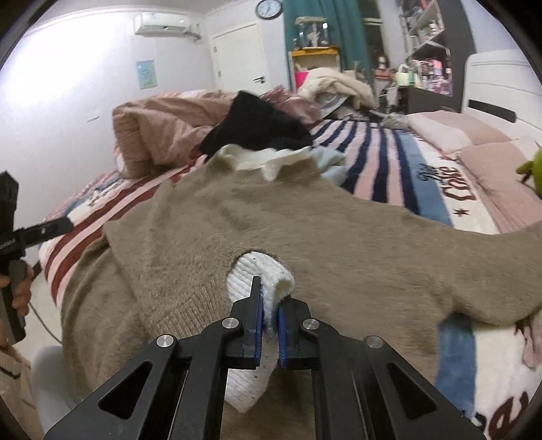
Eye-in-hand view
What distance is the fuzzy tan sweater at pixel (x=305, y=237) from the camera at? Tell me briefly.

It's roughly 24.1 cm from the lens.

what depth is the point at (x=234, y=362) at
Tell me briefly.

Roughly 6.5 cm from the viewpoint.

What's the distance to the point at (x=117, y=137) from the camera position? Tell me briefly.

48.7 cm from the camera.

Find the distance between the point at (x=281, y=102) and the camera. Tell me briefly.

It's roughly 85.3 cm from the lens.

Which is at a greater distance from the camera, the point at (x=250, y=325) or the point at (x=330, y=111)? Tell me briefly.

The point at (x=330, y=111), by depth.

